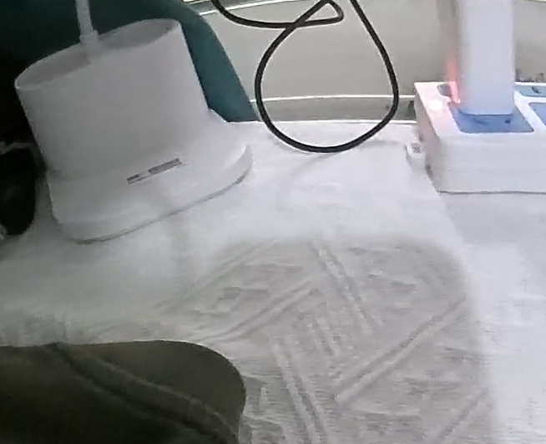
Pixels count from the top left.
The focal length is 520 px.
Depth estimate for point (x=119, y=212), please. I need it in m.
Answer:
0.235
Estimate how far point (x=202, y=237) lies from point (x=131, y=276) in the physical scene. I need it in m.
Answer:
0.035
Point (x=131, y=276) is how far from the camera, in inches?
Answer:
8.3
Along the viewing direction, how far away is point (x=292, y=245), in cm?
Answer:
21.1
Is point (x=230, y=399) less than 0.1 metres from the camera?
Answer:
No
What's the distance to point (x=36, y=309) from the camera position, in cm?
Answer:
20.3
